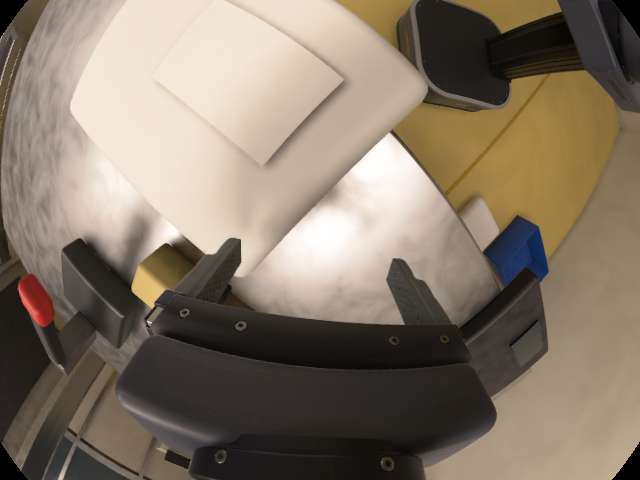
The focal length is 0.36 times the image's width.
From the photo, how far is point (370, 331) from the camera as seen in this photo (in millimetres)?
72

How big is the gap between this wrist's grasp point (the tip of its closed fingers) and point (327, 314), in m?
0.132

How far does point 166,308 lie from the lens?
0.064 metres

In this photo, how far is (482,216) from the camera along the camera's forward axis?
3.237ft

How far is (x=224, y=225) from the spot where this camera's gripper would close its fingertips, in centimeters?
8.8

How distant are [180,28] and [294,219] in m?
0.211

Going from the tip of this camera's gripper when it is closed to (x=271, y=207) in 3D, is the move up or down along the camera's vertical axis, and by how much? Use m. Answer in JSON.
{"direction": "up", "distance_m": 0.041}

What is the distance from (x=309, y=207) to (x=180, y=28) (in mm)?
209

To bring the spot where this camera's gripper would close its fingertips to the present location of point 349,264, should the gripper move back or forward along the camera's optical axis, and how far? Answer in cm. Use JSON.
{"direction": "forward", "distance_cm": 7.8}

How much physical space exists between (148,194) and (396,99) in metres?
0.233

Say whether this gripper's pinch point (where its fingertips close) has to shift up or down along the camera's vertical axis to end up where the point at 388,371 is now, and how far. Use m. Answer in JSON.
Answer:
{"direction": "down", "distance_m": 0.023}

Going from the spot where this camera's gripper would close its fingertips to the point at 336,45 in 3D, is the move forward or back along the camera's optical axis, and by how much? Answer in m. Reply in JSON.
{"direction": "back", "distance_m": 0.036}

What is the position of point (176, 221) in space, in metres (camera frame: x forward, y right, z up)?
(0.184, -0.134, 0.017)

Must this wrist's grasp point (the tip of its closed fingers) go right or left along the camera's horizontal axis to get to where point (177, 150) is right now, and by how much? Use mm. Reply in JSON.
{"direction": "left", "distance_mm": 118}

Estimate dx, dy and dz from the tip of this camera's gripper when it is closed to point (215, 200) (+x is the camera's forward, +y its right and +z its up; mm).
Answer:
(13, -85, 48)

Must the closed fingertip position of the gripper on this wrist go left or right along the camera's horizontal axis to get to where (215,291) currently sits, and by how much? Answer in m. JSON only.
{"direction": "left", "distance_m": 0.055}

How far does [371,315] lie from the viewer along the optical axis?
0.272 meters

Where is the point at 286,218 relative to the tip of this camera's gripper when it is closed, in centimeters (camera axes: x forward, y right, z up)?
(2.2, -2.5, 3.3)

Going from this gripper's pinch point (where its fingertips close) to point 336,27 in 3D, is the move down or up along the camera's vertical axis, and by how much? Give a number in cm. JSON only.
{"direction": "up", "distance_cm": 17.7}

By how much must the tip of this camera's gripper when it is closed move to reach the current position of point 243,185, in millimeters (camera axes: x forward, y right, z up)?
(9, -58, 59)
